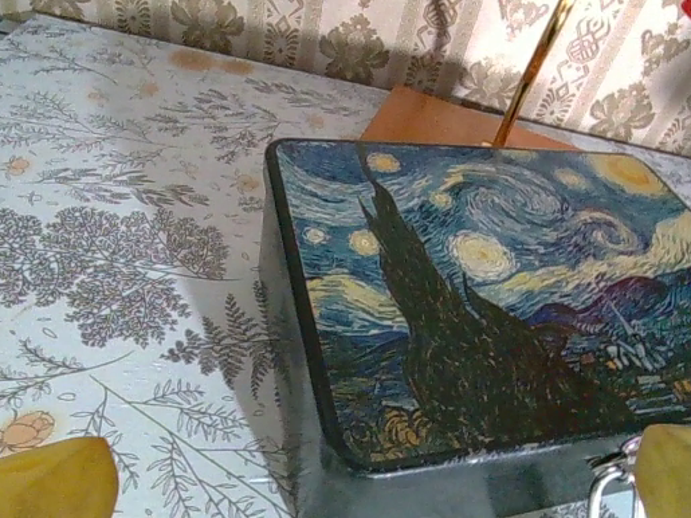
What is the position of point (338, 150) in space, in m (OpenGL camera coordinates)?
(-0.003, 0.056, -0.271)

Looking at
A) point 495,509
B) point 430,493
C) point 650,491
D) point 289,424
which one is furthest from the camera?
point 289,424

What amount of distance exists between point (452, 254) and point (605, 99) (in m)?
0.397

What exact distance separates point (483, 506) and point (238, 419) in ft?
0.386

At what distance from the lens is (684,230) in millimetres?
281

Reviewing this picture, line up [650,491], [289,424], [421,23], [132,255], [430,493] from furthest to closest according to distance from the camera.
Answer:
[421,23] > [132,255] > [289,424] > [430,493] > [650,491]

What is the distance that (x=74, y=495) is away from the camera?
83mm

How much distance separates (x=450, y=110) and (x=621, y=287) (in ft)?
0.922

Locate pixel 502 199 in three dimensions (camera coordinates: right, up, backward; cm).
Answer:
(8.1, 3.1, -26.8)

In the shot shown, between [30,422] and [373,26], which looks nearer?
[30,422]

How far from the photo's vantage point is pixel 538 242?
0.815 ft

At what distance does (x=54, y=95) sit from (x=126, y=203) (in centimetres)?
14.1

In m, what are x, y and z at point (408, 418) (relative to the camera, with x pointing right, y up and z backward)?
(0.021, -0.052, -0.170)

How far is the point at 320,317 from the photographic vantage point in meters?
0.193

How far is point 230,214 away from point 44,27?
29.5 centimetres

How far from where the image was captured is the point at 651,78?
504 mm

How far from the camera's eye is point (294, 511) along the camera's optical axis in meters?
0.224

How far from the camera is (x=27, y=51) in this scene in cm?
44.6

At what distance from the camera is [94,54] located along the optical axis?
0.463m

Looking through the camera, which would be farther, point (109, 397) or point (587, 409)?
point (109, 397)

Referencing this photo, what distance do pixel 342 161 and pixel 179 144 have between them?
18.1 centimetres

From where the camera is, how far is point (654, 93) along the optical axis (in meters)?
0.514

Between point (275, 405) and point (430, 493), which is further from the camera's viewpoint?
point (275, 405)
